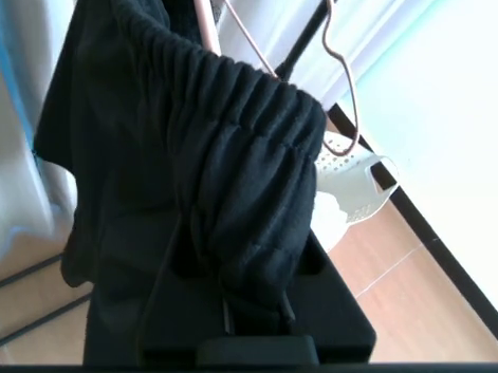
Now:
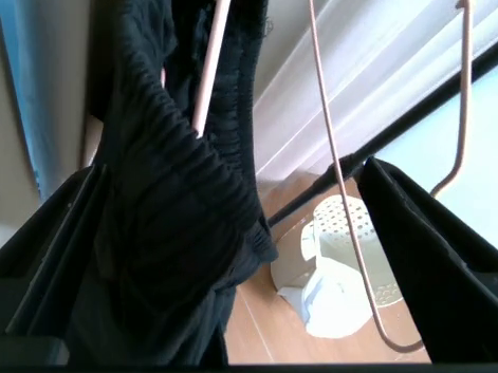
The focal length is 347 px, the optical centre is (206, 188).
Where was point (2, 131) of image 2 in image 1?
out of view
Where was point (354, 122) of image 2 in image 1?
[318, 56]
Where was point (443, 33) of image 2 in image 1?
out of view
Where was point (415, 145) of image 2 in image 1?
[383, 77]
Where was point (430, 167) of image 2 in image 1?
[399, 96]
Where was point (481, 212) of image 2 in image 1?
[447, 133]
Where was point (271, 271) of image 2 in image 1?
hidden
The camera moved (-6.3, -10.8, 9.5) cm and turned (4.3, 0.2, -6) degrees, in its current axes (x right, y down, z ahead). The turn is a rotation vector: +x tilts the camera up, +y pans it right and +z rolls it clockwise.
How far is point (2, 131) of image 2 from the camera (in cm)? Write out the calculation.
In image 1: out of view, so can't triangulate
Depth: about 51.9 cm
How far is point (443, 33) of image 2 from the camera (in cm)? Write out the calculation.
In image 1: out of view, so can't triangulate
Depth: about 82.8 cm
